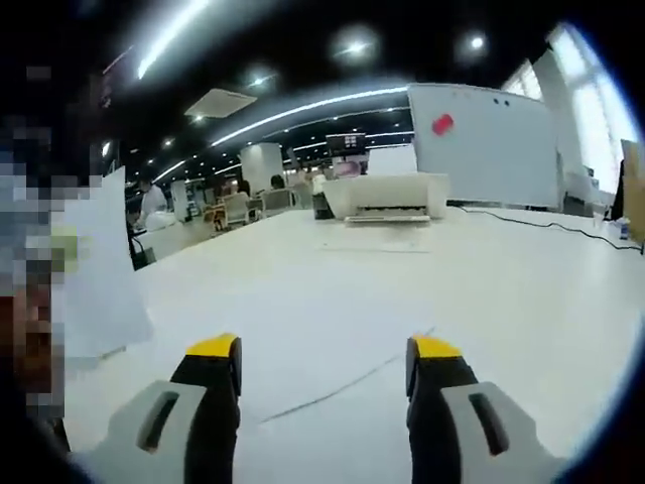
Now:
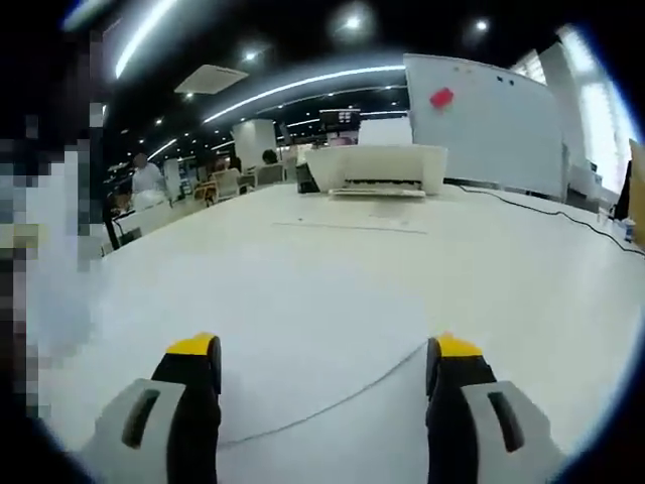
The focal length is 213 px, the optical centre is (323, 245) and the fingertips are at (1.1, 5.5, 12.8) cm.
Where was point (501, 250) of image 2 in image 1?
[496, 263]
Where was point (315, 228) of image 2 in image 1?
[331, 252]
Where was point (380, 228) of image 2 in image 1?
[390, 251]
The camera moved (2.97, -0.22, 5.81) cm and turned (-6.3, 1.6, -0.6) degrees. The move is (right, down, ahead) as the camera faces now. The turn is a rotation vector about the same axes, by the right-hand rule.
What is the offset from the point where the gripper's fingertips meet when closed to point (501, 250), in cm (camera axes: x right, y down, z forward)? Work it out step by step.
Same point in image 1: (496, 263)
Lens distortion: too large to triangulate
Depth ≈ 21.3 cm
Right of the camera ≈ 24.1 cm
Down from the camera ≈ 0.7 cm
Offset = (right, down, depth) − fingertips = (24.1, 0.7, 21.3) − (1.1, 5.5, 12.8) = (23.0, -4.8, 8.5) cm
Between the fingers? no
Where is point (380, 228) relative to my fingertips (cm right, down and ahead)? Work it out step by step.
Same point in image 1: (390, 251)
Lens distortion: small
Corrected for the turn = (390, 251) rotated by (6.3, -1.6, 0.6) degrees = (384, 228)
Parallax in x = 384 − 380 = 4 px, too small to triangulate
Depth ≈ 32.9 cm
Right of the camera ≈ 9.1 cm
Down from the camera ≈ -2.7 cm
Offset = (right, down, depth) − fingertips = (9.1, -2.7, 32.9) − (1.1, 5.5, 12.8) = (8.0, -8.2, 20.1) cm
Between the fingers? no
